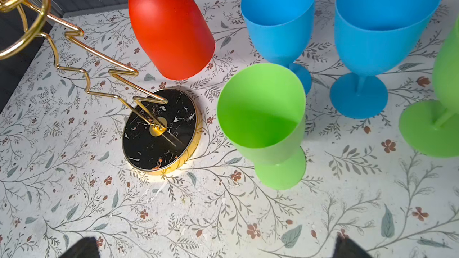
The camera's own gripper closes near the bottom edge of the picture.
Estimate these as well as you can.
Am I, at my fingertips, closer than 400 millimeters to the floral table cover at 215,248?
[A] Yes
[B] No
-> A
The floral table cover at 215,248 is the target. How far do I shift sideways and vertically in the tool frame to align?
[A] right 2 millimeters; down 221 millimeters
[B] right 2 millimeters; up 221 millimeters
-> A
